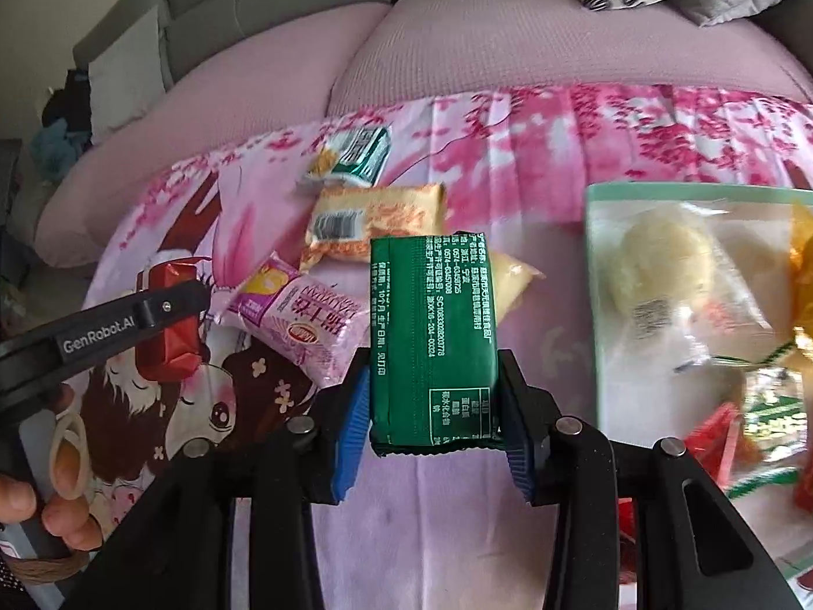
Would the lens need a shorter focus distance for the green snack packet seen at <432, 336> than for the orange-patterned packet seen at <374, 219>? Answer in JSON.

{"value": "yes"}

If you crop this photo from the top edge downward, is the orange-patterned packet seen at <374, 219> the last of the two to be cut away, compared with the green snack packet seen at <432, 336>? Answer in JSON.

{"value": "no"}

